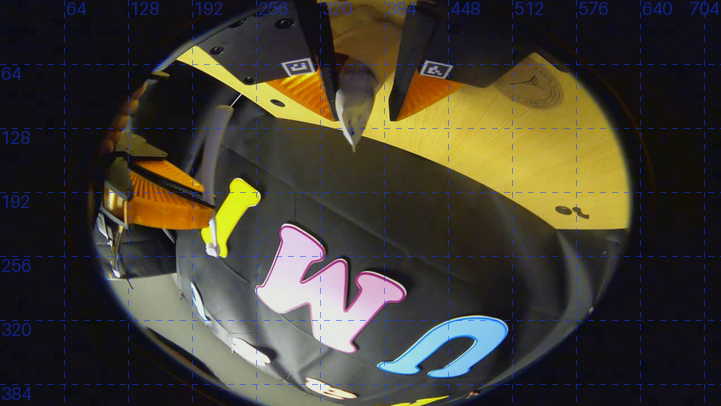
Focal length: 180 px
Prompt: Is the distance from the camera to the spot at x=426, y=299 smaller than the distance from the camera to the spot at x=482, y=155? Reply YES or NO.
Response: NO

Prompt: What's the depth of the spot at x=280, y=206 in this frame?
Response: 47.7 cm or so.

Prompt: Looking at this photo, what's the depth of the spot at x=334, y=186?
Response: It's 46.8 cm away.

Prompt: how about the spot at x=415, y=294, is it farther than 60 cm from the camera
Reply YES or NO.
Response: NO

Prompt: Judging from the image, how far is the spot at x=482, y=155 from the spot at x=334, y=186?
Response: About 36.3 cm, straight-line.

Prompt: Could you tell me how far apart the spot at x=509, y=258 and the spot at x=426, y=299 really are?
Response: Straight line: 25.5 cm.

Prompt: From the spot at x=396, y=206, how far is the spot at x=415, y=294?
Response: 24.6 cm

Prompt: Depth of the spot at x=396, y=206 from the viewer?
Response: 43.2 cm, roughly.

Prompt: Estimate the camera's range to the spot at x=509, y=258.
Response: 32.9 cm, roughly.

